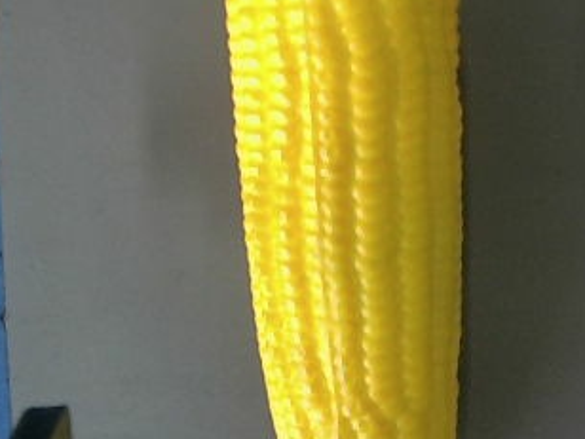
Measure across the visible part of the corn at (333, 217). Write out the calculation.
Real size ~ 4.9 cm
Edge pixels: (243, 220), (460, 214)
Size in the image = sqrt((460 - 243)**2 + (220 - 214)**2) = 217 px
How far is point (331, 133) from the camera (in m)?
0.184
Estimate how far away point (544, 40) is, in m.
0.225
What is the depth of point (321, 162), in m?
0.185
